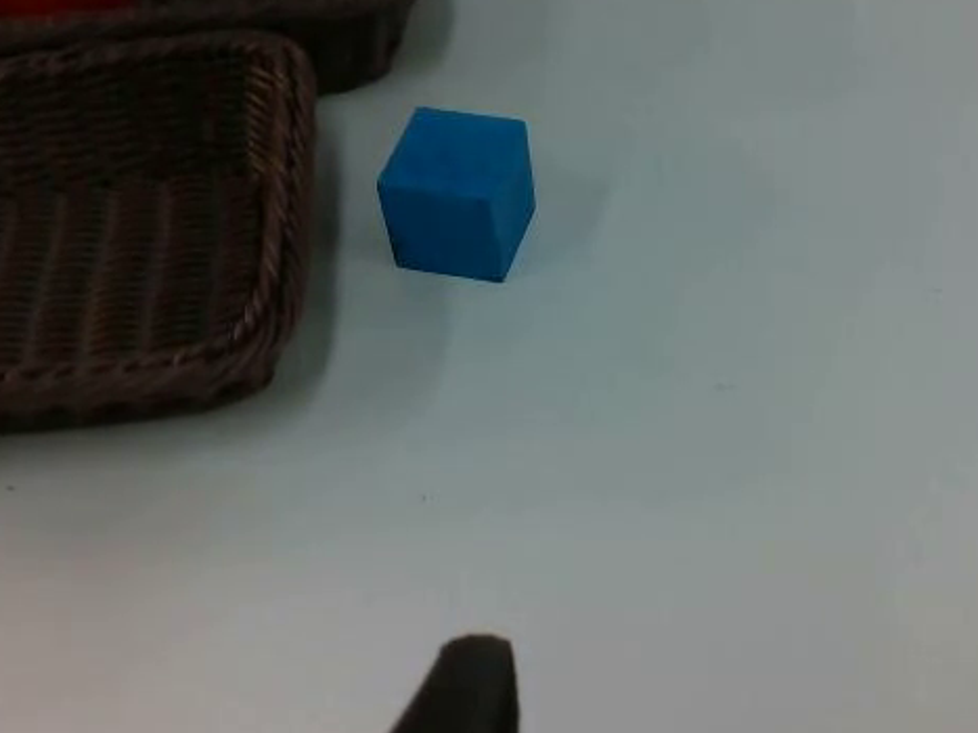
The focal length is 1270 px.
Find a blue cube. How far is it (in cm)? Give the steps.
Location: (455, 183)
Edges: (445, 273), (466, 113)
Size in the image = sqrt((466 - 445)**2 + (273 - 113)**2) = 161 px
True size ~ 6.7 cm
Depth = focal length * true size / size in the image = 1270 * 6.7 / 161 = 52.9 cm
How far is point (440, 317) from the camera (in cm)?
52.8
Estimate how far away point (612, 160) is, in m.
0.58
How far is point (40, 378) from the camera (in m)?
0.44
